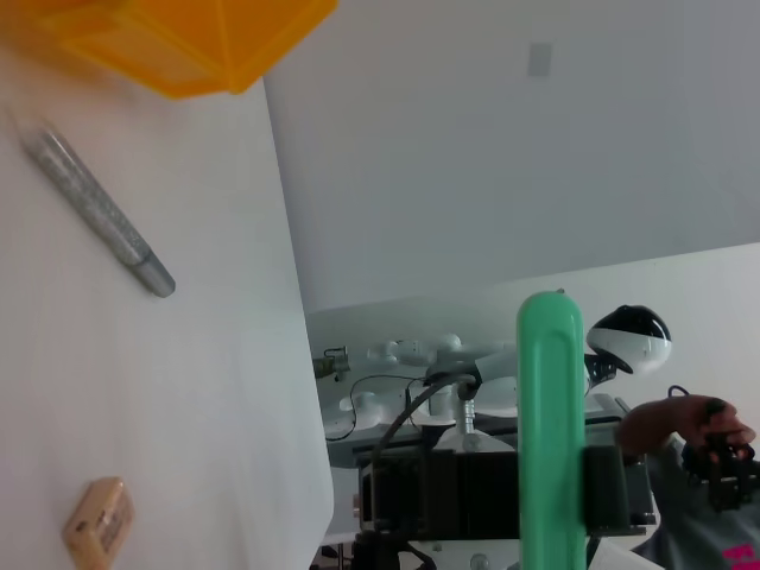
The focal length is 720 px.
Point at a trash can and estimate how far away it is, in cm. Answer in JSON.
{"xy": [179, 40], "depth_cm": 30.5}
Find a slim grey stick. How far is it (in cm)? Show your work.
Pixel: (101, 214)
Edges: (85, 221), (112, 198)
Size in pixels = sqrt((112 - 85)^2 + (221 - 198)^2) = 35 px
Physical size ≈ 1.6 cm
Depth = focal length * physical size / size in pixels = 720 * 1.6 / 35 = 32.9 cm
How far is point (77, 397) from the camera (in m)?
0.30
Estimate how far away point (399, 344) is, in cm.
232.8
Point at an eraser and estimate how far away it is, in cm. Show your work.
Pixel: (99, 520)
Edges: (74, 511), (126, 537)
Size in pixels = sqrt((126 - 74)^2 + (537 - 511)^2) = 58 px
Physical size ≈ 2.4 cm
Depth = focal length * physical size / size in pixels = 720 * 2.4 / 58 = 29.8 cm
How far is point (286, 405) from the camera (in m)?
0.60
